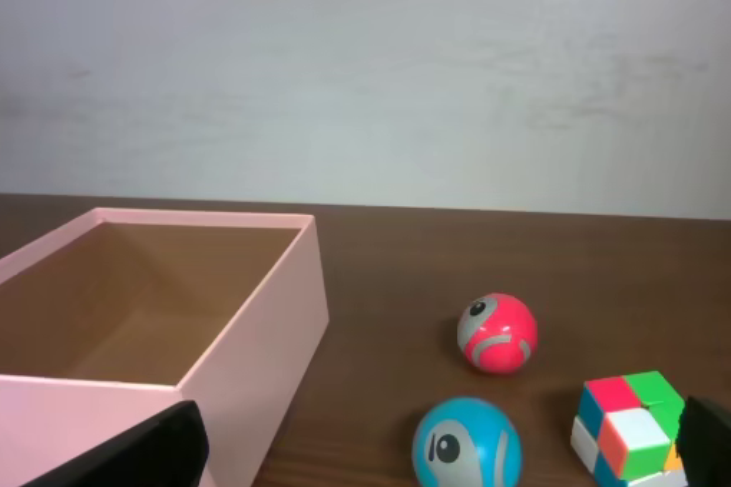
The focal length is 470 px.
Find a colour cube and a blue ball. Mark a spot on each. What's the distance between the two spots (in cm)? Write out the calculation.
Colour cube: pixel (627, 421), depth: about 25.1 cm
Blue ball: pixel (467, 459), depth: about 23.1 cm
Gap in the image plane: about 8.9 cm
Depth gap = 25.1 - 23.1 = 2.0 cm
Distance = sqrt(gap in the image plane^2 + depth gap^2) = sqrt(8.9^2 + 2.0^2) = 9.1 cm
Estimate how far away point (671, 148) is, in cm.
57.2
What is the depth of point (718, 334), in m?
0.395
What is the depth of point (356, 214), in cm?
62.5
